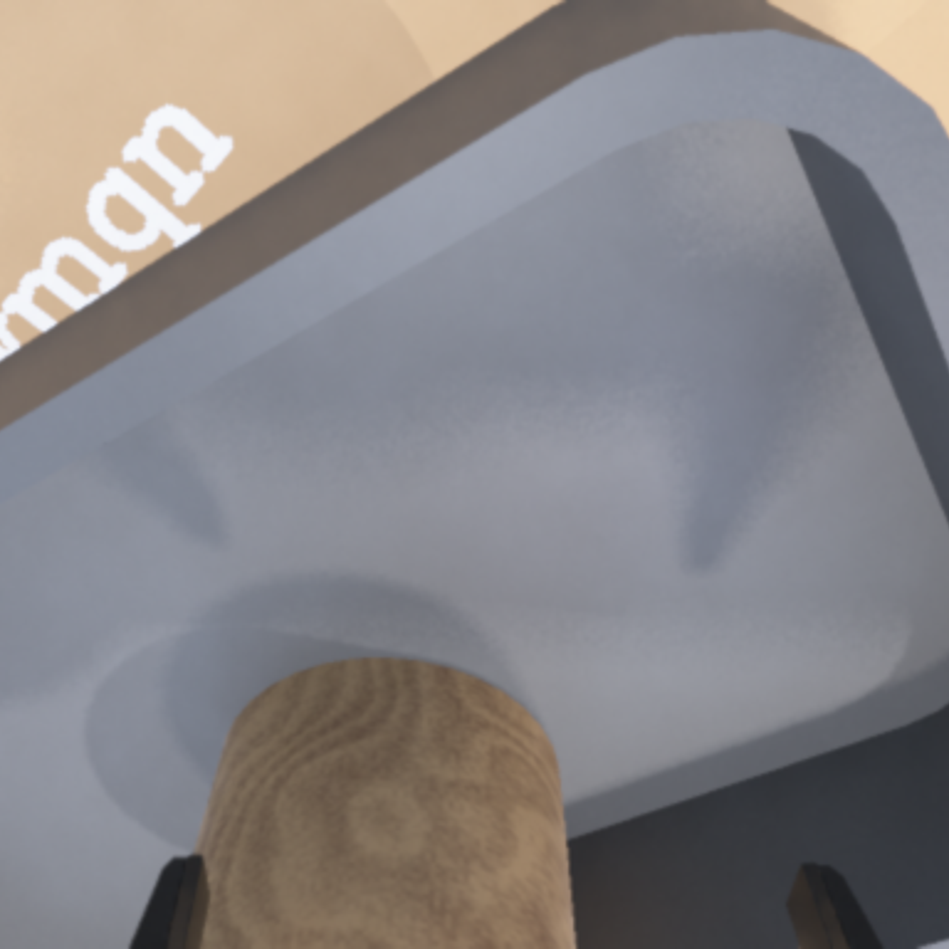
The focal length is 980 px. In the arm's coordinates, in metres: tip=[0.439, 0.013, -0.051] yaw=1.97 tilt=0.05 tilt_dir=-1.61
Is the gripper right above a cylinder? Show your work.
Cylinder: at (386, 816)
Going straight down, the gripper lands at: (494, 609)
Gap right in the picture ≈ -0.014 m
Gap up in the picture ≈ -0.009 m
Picture right, in the arm's axes = (cos(yaw), sin(yaw)) = (cos(1.97), sin(1.97)) = (-0.389, 0.921)
Picture up, in the arm's axes = (-sin(yaw), cos(yaw)) = (-0.921, -0.389)
Move = gap right * picture right + gap up * picture up = -0.014 * (-0.389, 0.921) + (-0.009) * (-0.921, -0.389) = (0.014, -0.009) m
Goal = tip + move = (0.439, 0.013) + (0.014, -0.009) = (0.453, 0.004) m
Length of the move = sqrt(0.014^2 + (-0.009)^2) = 0.017 m
Lined up (within 0.02 m)? 0.017 < 0.02, so yes
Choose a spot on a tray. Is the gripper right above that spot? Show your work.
Tray: at (488, 505)
Going straight down, the gripper lands at: (494, 609)
Gap right in the picture ≈ -0.002 m
Gap up in the picture ≈ 0.017 m
Picture right, in the arm's axes = (cos(yaw), sin(yaw)) = (cos(1.97), sin(1.97)) = (-0.389, 0.921)
Picture up, in the arm's axes = (-sin(yaw), cos(yaw)) = (-0.921, -0.389)
Move = gap right * picture right + gap up * picture up = -0.002 * (-0.389, 0.921) + 0.017 * (-0.921, -0.389) = (-0.015, -0.008) m
Goal = tip + move = (0.439, 0.013) + (-0.015, -0.008) = (0.424, 0.005) m
Length of the move = sqrt((-0.015)^2 + (-0.008)^2) = 0.017 m
Lined up (within 0.02 m)? 0.017 < 0.02, so yes
